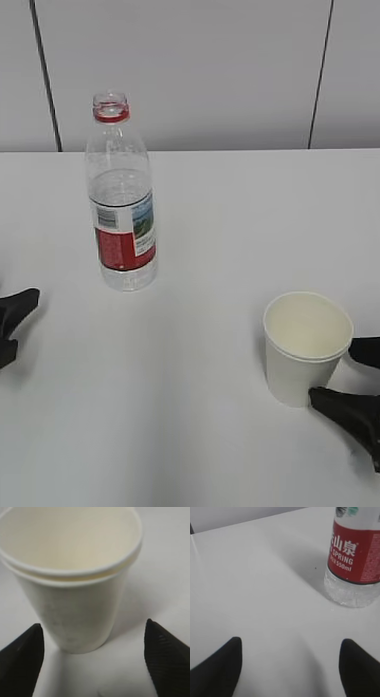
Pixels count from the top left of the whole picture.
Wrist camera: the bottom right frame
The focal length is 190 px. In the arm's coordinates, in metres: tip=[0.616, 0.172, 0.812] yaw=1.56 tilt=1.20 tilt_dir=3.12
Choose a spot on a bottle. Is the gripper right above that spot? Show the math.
Bottle: pixel (362, 558)
Where the gripper would land: (291, 672)
Gap right in the image ≈ 0.048 m
Gap up in the image ≈ 0.058 m
Image right, in the arm's axes = (cos(yaw), sin(yaw)) = (cos(1.56), sin(1.56)) = (0.011, 1.000)
Image up, in the arm's axes = (-sin(yaw), cos(yaw)) = (-1.000, 0.011)
Move = gap right × image right + gap up × image up = 0.048 × (0.011, 1.000) + 0.058 × (-1.000, 0.011) = (-0.057, 0.049) m
Goal = tip + move = (0.616, 0.172) + (-0.057, 0.049) = (0.559, 0.221) m
Length of the move = √((-0.057)² + 0.049²) = 0.075 m
Lined up (within 0.02 m)? 0.075 ≥ 0.02, so no
